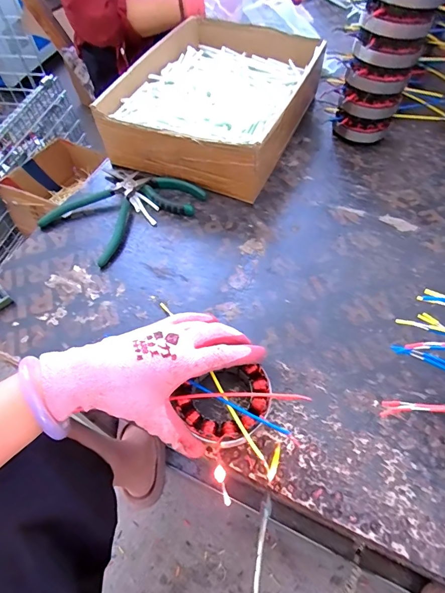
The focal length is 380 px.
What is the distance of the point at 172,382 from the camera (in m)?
0.30

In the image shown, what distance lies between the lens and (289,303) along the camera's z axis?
1.393 ft

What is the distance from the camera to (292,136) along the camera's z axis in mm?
594

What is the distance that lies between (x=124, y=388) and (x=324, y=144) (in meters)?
0.49

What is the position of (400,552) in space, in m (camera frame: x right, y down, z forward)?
(0.136, 0.197, 0.288)

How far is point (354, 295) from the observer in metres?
0.42

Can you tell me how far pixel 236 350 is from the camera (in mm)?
326

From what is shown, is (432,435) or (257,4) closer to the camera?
(432,435)

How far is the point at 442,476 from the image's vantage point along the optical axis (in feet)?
1.04

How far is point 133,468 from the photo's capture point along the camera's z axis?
0.60 meters

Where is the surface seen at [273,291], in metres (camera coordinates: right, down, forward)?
(0.059, -0.005, 0.434)

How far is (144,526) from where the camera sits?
0.79m

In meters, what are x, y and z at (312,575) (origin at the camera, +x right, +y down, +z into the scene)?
(0.174, 0.537, 0.725)

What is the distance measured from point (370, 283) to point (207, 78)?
1.339ft

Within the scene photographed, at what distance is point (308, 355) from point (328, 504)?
136 mm

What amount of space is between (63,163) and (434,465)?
1.09 m

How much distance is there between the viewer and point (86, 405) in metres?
0.28

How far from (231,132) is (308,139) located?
6.67 inches

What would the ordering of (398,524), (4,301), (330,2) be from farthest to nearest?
(330,2), (4,301), (398,524)

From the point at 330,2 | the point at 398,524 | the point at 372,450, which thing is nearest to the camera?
the point at 398,524

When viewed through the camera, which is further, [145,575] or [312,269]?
[145,575]

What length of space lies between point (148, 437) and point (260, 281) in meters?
0.38
